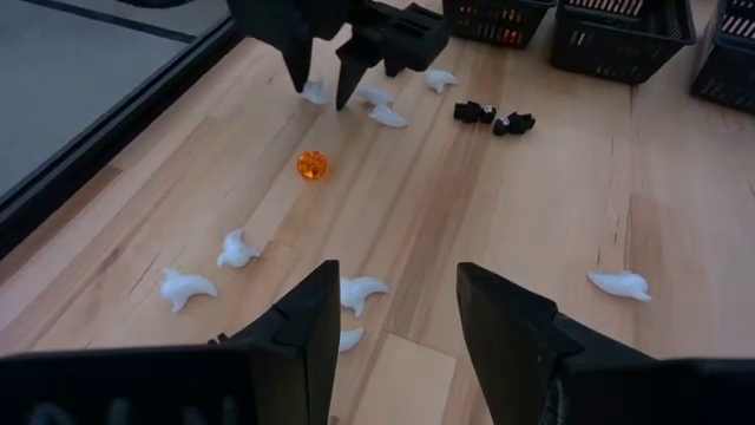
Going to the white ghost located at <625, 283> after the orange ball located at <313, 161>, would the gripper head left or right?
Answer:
right
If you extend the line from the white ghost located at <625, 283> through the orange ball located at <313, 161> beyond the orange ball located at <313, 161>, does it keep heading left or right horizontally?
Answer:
left
